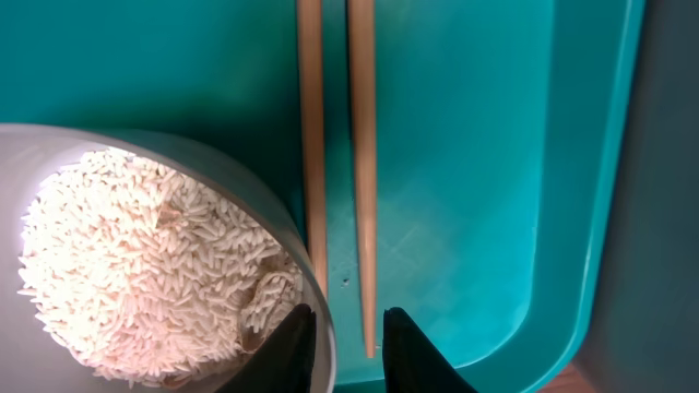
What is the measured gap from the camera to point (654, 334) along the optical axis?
0.115 metres

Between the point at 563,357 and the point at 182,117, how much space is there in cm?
17.1

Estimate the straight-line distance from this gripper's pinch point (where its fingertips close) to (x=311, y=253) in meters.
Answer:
0.038

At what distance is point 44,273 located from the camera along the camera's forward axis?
0.117 metres

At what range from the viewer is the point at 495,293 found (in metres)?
0.147

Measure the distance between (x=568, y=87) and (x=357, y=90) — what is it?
0.220 ft

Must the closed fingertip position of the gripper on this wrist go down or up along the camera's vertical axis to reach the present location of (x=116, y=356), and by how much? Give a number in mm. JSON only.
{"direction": "down", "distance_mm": 24}

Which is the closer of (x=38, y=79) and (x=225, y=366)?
(x=38, y=79)

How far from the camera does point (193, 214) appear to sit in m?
0.114

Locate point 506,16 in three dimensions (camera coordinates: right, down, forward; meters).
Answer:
(0.047, -0.054, 0.106)

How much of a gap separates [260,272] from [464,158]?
80 mm

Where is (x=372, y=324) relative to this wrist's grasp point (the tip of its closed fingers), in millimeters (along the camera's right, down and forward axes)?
(10, 19, 51)

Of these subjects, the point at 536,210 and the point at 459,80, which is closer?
the point at 459,80

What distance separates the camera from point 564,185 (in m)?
0.124

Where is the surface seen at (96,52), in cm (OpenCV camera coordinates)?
(-7.5, -4.3, 10.4)

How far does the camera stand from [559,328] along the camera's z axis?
0.471 feet

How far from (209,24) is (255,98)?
24mm

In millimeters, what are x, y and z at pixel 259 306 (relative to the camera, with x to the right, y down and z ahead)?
(-31, 37, 122)

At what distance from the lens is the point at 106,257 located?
0.115 meters

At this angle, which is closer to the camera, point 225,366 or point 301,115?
point 301,115

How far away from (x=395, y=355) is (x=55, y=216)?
11.4cm

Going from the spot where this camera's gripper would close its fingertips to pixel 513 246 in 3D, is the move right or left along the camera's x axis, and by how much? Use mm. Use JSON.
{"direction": "right", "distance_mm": 65}

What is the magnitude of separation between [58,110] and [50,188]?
24 millimetres

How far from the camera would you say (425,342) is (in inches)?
2.83

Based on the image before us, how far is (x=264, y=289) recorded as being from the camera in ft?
0.395
